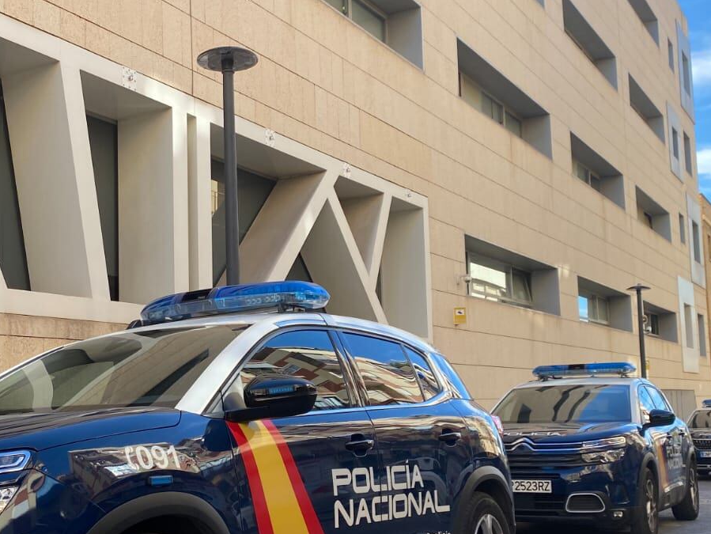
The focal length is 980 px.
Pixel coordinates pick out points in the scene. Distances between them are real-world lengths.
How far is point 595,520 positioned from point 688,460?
361 centimetres

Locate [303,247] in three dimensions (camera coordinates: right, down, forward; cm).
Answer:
(-95, -35, 1769)

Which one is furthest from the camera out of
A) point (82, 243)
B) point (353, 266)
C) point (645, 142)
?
point (645, 142)

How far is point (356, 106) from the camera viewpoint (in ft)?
59.7

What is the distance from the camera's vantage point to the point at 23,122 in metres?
11.3

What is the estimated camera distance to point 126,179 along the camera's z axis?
1313 centimetres

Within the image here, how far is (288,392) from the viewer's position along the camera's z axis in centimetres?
398

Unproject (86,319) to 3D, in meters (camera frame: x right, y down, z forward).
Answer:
(-3.13, 0.60, 11.11)

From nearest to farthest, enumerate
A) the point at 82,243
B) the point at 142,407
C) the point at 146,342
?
1. the point at 142,407
2. the point at 146,342
3. the point at 82,243

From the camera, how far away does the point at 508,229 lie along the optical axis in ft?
84.1

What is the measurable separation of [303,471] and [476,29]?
71.3 feet

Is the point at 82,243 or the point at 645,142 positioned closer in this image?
the point at 82,243

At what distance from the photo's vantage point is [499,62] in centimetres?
2605

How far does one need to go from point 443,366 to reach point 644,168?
37932 mm

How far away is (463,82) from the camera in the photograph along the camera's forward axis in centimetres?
2551

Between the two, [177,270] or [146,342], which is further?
[177,270]

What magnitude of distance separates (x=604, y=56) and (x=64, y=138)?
30.5 metres

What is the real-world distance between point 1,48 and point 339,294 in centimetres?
872

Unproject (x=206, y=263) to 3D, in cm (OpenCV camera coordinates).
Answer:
(-207, -5, 1349)

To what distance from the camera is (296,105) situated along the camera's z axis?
15969 millimetres

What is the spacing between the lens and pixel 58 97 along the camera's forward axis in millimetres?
11081

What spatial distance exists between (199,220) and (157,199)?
683 millimetres
